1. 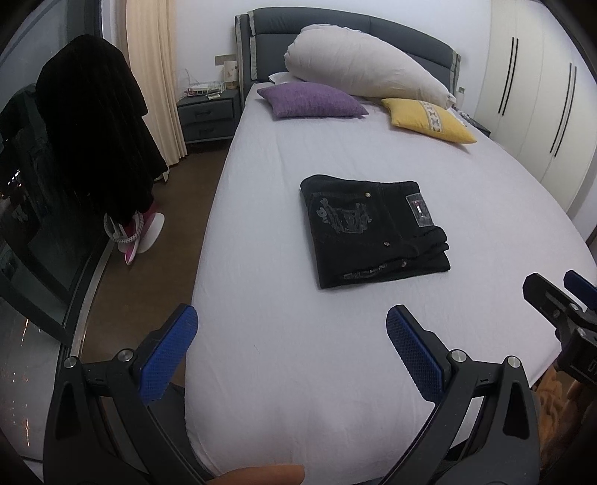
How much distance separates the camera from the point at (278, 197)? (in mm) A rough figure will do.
~545 millimetres
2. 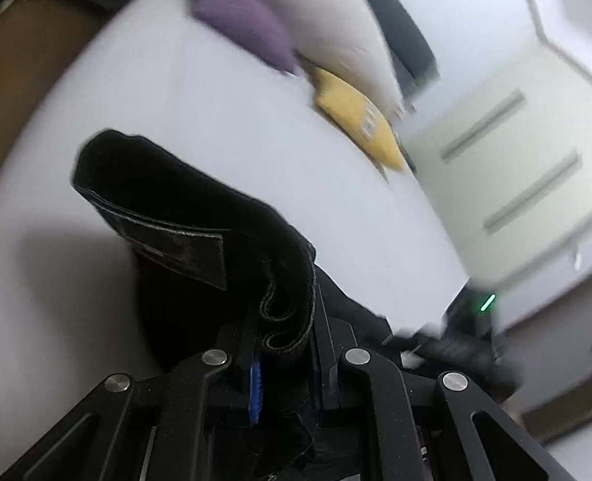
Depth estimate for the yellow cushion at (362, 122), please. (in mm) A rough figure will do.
~1213 millimetres
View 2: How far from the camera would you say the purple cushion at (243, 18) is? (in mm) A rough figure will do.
~881 millimetres
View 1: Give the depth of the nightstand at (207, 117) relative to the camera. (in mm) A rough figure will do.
~1717 millimetres
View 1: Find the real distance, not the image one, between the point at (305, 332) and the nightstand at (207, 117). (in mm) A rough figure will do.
~2037 millimetres
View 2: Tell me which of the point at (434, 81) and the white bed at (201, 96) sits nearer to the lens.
the white bed at (201, 96)
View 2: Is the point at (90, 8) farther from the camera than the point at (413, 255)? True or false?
true
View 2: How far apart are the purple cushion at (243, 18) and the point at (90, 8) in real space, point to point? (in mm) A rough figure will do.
~1485 millimetres
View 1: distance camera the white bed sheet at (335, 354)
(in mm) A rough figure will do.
~302 millimetres
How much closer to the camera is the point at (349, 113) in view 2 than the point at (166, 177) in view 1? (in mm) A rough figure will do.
585 millimetres
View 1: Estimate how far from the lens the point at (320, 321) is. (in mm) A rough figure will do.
~339 millimetres
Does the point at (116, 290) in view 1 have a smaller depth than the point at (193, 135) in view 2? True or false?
false
